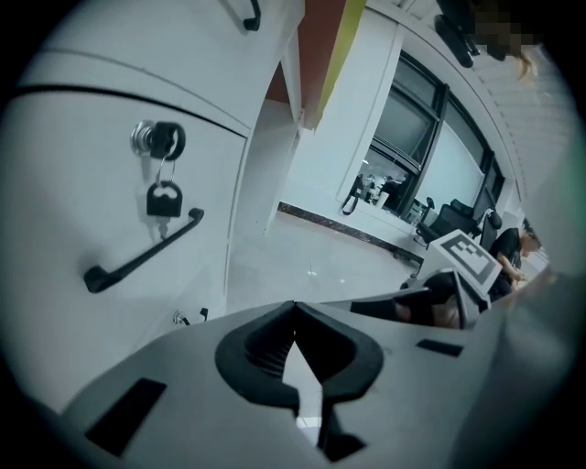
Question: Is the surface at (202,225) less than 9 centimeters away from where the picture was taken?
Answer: nope

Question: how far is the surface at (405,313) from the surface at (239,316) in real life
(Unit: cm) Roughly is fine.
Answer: about 12 centimeters

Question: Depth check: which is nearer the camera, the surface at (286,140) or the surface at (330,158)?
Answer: the surface at (286,140)

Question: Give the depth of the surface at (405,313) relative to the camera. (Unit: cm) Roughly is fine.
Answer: about 8 centimeters

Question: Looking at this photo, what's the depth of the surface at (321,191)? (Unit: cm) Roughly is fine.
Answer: about 124 centimeters

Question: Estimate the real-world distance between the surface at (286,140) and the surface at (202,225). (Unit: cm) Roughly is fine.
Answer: about 62 centimeters

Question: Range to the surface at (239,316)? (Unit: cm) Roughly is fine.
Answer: about 8 centimeters

